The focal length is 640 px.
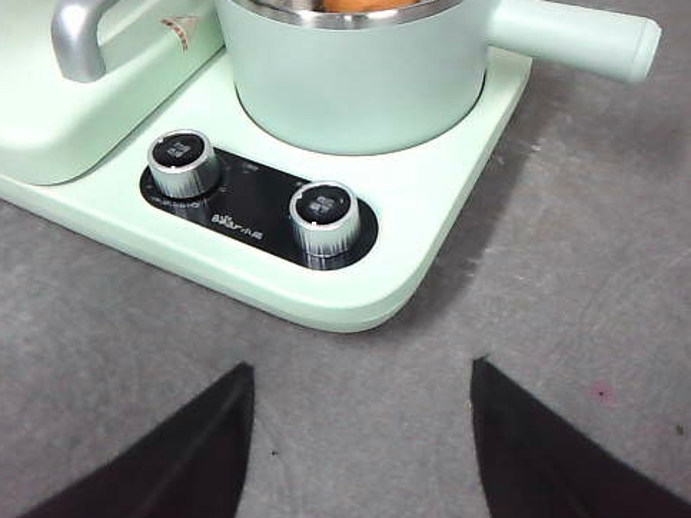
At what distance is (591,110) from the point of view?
444mm

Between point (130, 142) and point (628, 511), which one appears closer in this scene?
point (628, 511)

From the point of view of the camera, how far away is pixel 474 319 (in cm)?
34.9

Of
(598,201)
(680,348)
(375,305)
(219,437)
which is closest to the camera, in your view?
(219,437)

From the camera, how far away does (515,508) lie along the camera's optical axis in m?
0.096

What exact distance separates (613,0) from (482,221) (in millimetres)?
270

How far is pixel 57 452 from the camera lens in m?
0.317

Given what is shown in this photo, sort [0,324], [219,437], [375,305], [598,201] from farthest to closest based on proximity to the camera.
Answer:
[598,201]
[0,324]
[375,305]
[219,437]

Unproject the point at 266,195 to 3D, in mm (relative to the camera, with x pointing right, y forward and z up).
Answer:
(-41, 335, 33)

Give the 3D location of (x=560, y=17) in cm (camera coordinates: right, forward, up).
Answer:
(10.6, 31.2, 11.9)

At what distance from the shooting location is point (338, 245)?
307 millimetres

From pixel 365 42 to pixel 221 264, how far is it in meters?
0.125

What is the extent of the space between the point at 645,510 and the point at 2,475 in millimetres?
316

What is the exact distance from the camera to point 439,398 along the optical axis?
12.72 inches

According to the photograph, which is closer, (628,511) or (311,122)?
(628,511)

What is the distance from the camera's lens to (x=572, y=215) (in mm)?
389

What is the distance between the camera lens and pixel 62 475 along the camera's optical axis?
1.019ft

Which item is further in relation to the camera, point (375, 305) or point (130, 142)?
point (130, 142)

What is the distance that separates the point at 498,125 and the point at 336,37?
0.120m

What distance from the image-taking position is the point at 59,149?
33.4 centimetres

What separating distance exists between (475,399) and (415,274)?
18.9 cm

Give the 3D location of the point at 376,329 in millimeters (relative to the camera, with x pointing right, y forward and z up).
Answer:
(17, 348, -38)

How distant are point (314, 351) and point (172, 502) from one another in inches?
10.18
